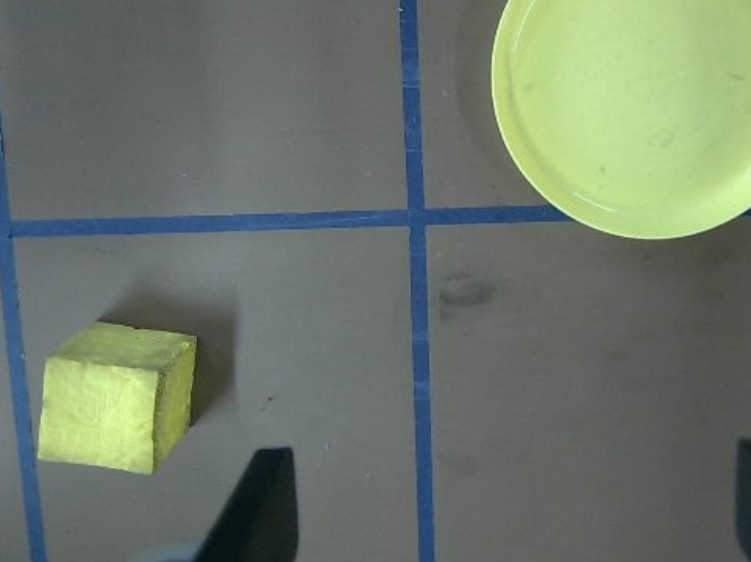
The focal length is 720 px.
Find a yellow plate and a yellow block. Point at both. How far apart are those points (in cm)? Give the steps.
Yellow plate: pixel (659, 58), depth ≈ 41.3 cm
Yellow block: pixel (117, 384), depth ≈ 37.6 cm
Gap in the image plane ≈ 34.2 cm
Depth gap = 41.3 - 37.6 = 3.7 cm
Total distance = √(gap in the image plane² + depth gap²) = √(34.2² + 3.7²) = 34.4 cm
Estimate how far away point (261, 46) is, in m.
0.412
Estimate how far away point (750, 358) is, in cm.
43.9
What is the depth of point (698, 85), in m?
0.415
